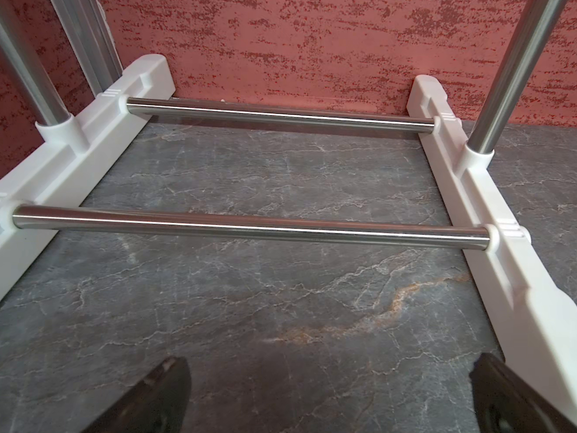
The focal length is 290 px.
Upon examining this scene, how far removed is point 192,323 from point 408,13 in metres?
0.392

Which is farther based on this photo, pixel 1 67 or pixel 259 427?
pixel 1 67

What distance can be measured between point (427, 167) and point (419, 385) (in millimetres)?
220

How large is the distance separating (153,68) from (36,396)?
0.329m

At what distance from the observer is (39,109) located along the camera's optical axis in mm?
257

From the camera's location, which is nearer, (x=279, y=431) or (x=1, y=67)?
(x=279, y=431)

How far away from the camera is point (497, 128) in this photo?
218mm

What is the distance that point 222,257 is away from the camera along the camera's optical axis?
0.246m

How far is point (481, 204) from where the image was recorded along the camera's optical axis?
0.722 feet

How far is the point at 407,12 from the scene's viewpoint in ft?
1.112

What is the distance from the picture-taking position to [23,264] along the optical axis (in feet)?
0.778

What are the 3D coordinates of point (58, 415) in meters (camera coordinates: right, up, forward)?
(-0.121, -0.099, 0.182)

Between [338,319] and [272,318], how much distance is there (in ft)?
0.150

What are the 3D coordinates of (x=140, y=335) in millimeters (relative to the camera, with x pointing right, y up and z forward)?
(-93, -71, 208)

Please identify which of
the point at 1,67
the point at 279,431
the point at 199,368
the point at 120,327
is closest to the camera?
the point at 279,431

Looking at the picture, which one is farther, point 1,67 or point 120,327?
point 1,67

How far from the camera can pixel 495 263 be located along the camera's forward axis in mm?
195

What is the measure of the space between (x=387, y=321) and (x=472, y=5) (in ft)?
1.209

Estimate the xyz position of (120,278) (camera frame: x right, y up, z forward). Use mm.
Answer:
(-121, -42, 238)

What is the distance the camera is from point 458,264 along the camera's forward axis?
0.231 meters

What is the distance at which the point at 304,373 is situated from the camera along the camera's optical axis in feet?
0.607

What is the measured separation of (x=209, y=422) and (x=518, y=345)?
187mm

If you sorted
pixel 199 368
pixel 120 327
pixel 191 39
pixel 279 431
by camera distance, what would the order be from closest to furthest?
pixel 279 431 → pixel 199 368 → pixel 120 327 → pixel 191 39
